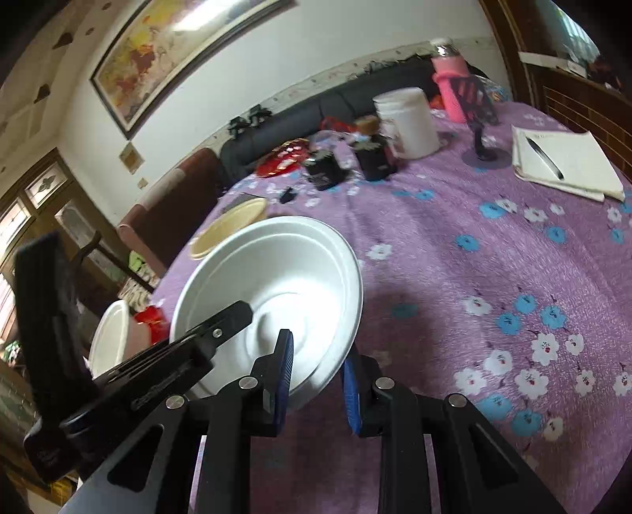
> Q: distance between pixel (252, 155) and pixel (196, 157) in centimetres? Reply in plain English.
The actual distance between pixel (252, 155) and pixel (196, 157) is close to 50.0 cm.
> Pixel (196, 157) is less than 79 cm from camera, true? Return a boolean.
false
> Do you think pixel (309, 229) or pixel (252, 155) is closer to the camera? Reply in plain English.
Checking pixel (309, 229) against pixel (252, 155), the one with less depth is pixel (309, 229).
